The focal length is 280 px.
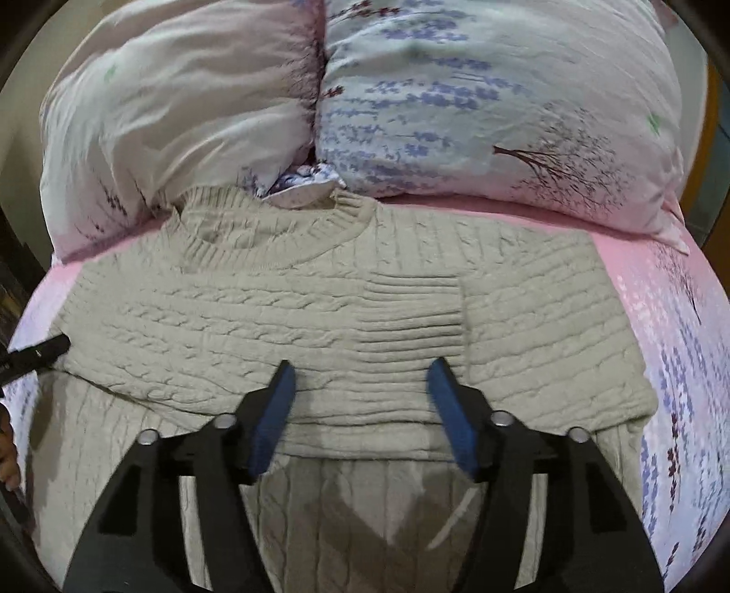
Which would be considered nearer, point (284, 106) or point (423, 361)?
point (423, 361)

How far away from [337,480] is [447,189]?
209 millimetres

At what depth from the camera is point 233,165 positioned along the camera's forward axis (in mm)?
207

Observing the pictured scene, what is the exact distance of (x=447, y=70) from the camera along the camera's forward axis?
143 millimetres

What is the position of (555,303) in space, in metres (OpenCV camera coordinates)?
(0.109, 0.003, 0.132)

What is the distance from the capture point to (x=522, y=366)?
0.385 feet

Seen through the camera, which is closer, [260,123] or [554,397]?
[554,397]

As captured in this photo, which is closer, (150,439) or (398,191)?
(150,439)

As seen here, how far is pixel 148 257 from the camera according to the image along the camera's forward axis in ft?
0.687

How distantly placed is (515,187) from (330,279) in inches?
6.35

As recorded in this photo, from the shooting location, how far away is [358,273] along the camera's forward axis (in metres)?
0.169

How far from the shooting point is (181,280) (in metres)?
0.180

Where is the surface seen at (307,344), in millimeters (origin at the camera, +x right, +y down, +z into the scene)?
(-28, 23, 135)

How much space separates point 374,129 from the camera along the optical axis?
188mm

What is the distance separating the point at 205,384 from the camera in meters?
0.123

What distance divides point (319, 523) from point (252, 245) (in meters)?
0.190

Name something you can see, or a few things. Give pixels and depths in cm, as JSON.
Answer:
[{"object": "ribbed cuff", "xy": [411, 315], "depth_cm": 13.7}]

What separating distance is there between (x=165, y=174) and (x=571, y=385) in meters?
0.346
